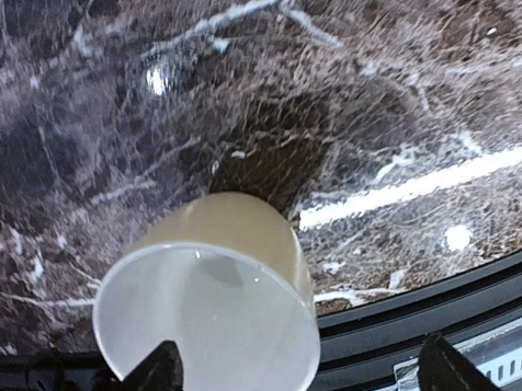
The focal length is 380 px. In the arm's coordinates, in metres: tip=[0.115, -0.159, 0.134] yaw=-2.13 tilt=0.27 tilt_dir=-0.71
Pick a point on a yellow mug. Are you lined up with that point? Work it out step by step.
Yellow mug: at (216, 302)
Going straight down, the gripper lands at: (299, 324)
Gap right in the picture ≈ -0.043 m
Gap up in the picture ≈ -0.037 m (measured parallel to the ground, though from here the point appears above the landing spot)
Picture right, in the arm's axes = (cos(yaw), sin(yaw)) = (cos(-2.13), sin(-2.13)) = (-0.531, -0.848)
Picture up, in the arm's axes = (-sin(yaw), cos(yaw)) = (0.848, -0.531)
Move = gap right × picture right + gap up × picture up = -0.043 × (-0.531, -0.848) + (-0.037) × (0.848, -0.531) = (-0.009, 0.056) m
Goal = tip + move = (0.115, -0.159) + (-0.009, 0.056) = (0.106, -0.103) m
Length of the move = √((-0.009)² + 0.056²) = 0.057 m
Lined up (within 0.02 m)? 0.057 ≥ 0.02, so no
